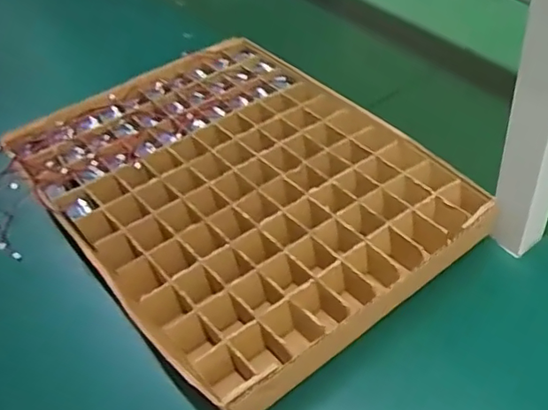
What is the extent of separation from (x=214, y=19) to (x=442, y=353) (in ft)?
4.239

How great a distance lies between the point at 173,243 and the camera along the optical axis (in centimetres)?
49.5

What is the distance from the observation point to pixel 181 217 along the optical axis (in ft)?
1.717

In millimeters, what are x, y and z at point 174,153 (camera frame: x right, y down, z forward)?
(-89, -45, 578)

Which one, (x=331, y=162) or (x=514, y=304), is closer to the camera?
(x=514, y=304)

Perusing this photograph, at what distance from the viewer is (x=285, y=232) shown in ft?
1.616

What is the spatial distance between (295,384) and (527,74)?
285 mm

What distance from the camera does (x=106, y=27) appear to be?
161.3 cm

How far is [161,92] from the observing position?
650mm

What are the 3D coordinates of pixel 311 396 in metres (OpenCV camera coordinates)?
(0.029, 0.153, 0.415)

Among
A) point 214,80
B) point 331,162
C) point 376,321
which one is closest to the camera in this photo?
point 376,321

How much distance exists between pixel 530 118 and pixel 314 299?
0.716 ft

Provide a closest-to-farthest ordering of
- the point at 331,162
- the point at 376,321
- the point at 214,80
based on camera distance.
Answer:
the point at 376,321 → the point at 331,162 → the point at 214,80

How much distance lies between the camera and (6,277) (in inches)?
22.32

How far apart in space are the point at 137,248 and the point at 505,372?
34.0 cm

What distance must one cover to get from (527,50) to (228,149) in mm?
307

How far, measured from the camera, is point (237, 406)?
14.41 inches

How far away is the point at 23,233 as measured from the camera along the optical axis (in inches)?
22.34

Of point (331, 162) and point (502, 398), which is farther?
point (331, 162)

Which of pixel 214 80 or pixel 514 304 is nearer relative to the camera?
pixel 514 304

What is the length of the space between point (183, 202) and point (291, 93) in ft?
0.615

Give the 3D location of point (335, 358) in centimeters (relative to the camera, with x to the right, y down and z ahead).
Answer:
(4.9, 12.4, 42.0)

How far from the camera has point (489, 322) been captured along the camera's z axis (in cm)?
44.5
